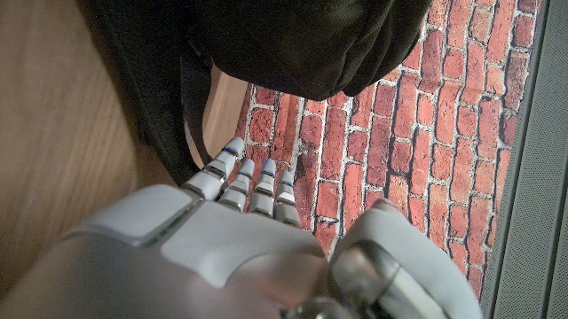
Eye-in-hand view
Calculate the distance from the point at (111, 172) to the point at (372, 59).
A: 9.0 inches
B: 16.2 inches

A: 9.0 inches

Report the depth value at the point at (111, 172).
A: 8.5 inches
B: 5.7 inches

B: 5.7 inches

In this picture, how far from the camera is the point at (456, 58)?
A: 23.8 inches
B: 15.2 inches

A: 23.8 inches

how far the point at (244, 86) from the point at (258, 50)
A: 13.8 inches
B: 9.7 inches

A: 13.8 inches

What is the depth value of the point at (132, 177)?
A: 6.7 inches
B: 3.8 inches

A: 6.7 inches

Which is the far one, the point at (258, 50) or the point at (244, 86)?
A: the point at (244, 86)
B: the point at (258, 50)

A: the point at (244, 86)

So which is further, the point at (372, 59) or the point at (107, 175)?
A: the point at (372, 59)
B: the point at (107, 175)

A: the point at (372, 59)

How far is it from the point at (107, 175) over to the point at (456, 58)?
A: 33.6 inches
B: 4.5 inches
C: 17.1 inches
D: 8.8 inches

A: 33.6 inches

